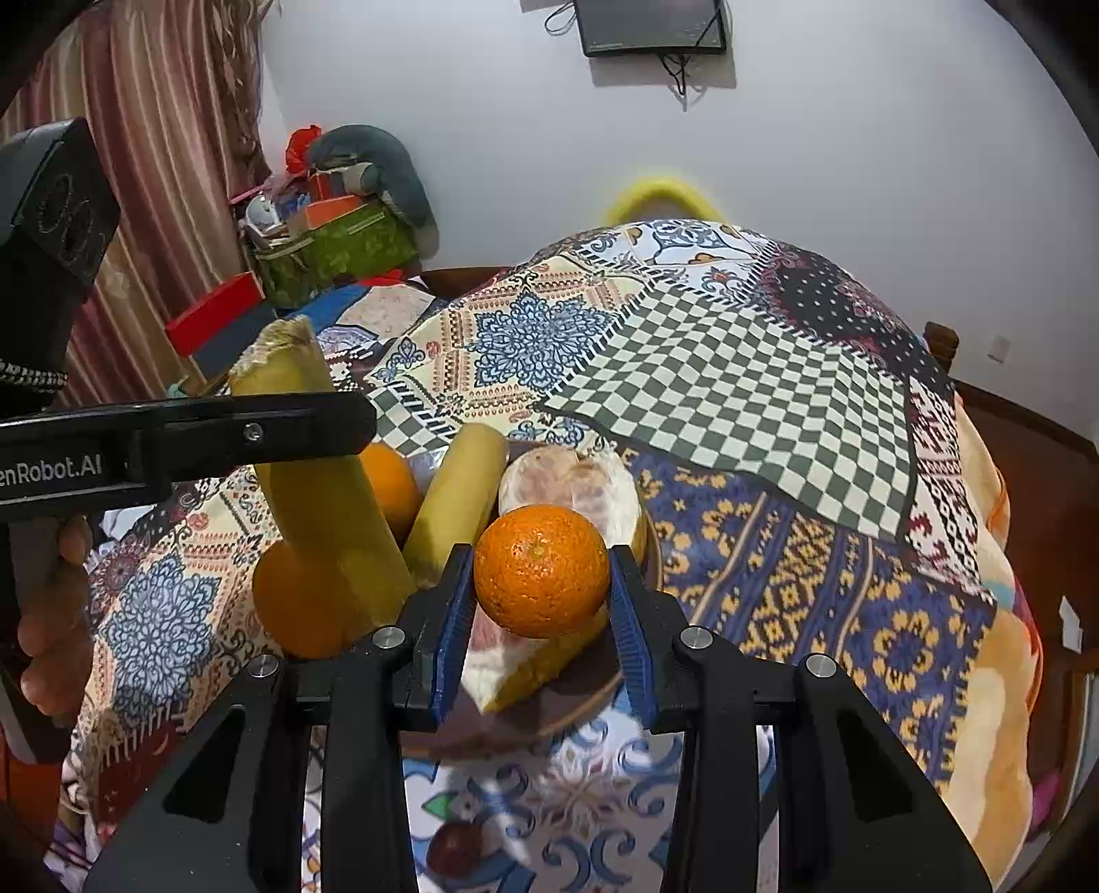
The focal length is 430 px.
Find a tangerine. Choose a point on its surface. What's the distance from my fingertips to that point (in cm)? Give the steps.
Where the fingertips would meet: pixel (540, 573), depth ≈ 12.9 cm
Tangerine: pixel (540, 559), depth ≈ 9.9 cm
Forward = object depth − fingertip depth = 9.9 − 12.9 = -3.0 cm
Right of the fingertips ≈ 0.0 cm
Down from the fingertips ≈ -1.2 cm
Distance = √(forward² + right² + down²) = √((-3.0)² + 0.0² + (-1.2)²) = 3.2 cm
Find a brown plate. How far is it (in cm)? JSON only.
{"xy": [585, 686], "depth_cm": 14.1}
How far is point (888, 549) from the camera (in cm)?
16.9
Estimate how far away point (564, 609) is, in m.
0.097
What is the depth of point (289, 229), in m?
1.215
